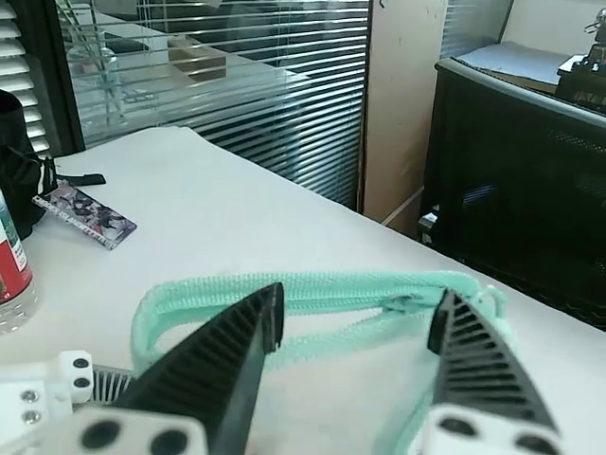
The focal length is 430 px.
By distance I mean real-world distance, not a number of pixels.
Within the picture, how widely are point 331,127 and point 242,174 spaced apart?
0.603m

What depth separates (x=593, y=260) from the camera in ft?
1.703

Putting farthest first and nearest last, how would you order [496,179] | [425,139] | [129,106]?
1. [425,139]
2. [129,106]
3. [496,179]

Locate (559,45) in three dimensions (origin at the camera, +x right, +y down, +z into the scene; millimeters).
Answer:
(955, -707, 1655)

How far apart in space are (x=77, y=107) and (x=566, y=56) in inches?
67.88

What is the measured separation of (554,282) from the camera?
22.34 inches

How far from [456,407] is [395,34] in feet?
3.802

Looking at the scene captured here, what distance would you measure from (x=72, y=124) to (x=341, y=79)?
2.310 feet

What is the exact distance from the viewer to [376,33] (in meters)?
1.033

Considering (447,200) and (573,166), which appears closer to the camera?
(573,166)

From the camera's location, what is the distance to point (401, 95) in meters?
1.215

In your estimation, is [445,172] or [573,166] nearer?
[573,166]

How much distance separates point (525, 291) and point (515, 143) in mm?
228

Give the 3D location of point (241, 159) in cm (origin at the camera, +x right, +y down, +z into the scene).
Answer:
(-11.4, -11.0, 68.8)

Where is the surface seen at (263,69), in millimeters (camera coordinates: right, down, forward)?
(-106, -345, 934)

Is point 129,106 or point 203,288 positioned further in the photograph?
point 129,106

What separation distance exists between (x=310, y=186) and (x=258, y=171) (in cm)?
56.2

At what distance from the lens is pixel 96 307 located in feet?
1.321

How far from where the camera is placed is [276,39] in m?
0.928

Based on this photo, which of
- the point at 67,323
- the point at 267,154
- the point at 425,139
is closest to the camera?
the point at 67,323

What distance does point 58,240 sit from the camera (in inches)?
18.87

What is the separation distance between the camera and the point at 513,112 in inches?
17.77

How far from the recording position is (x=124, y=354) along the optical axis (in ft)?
1.183
